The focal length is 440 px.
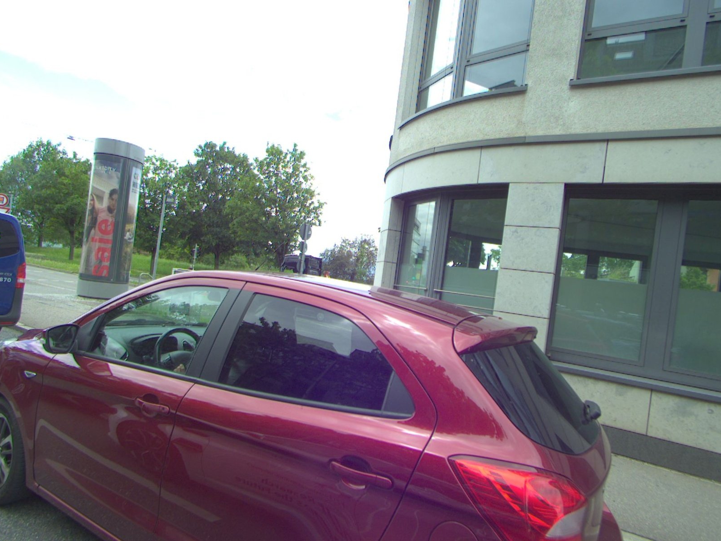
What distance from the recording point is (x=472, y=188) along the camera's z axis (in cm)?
591

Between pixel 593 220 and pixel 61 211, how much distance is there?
143ft

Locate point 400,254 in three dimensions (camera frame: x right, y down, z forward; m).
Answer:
(0.64, -0.25, 7.22)

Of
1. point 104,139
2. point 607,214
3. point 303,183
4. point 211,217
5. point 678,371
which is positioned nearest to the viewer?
point 678,371

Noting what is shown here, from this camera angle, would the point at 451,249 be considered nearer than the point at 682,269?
No

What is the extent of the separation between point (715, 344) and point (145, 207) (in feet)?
130

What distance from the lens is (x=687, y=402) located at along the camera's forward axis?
14.5 feet

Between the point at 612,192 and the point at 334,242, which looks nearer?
the point at 612,192

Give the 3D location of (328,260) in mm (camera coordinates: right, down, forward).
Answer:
(-2935, -868, 40430)

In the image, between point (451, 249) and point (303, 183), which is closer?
point (451, 249)

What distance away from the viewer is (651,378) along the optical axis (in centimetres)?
472

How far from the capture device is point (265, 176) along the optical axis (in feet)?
110

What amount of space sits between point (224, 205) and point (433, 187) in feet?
120

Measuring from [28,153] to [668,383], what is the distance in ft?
218

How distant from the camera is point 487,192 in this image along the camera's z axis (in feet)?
19.2

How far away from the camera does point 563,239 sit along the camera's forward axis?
5.28 metres

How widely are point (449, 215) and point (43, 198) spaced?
146 feet

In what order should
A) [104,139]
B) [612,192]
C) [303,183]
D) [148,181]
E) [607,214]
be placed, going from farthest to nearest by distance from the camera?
[148,181], [303,183], [104,139], [607,214], [612,192]

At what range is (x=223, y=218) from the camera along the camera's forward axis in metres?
39.8

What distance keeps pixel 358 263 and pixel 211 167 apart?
619 inches

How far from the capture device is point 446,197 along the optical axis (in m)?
6.23

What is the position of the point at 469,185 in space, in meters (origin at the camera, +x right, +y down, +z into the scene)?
(1.39, -1.05, 5.77)

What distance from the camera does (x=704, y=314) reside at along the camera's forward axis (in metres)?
4.60
